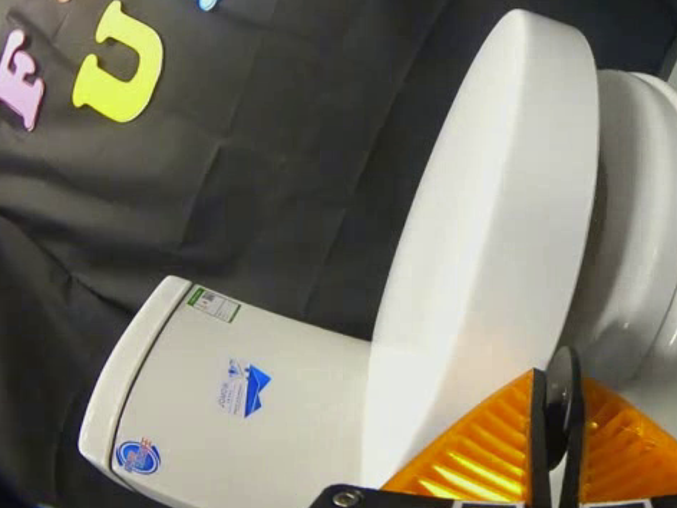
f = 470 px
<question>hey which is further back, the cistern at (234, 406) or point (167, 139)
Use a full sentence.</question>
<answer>Of the cistern at (234, 406) and point (167, 139), the one farther from the camera is point (167, 139).</answer>
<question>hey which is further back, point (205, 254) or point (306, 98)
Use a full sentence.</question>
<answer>Of point (205, 254) and point (306, 98), the one farther from the camera is point (205, 254).</answer>
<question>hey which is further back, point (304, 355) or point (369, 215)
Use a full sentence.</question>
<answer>Of point (304, 355) and point (369, 215), the one farther from the camera is point (369, 215).</answer>
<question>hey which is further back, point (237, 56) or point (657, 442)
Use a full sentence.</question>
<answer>Of point (237, 56) and point (657, 442), the one farther from the camera is point (237, 56).</answer>
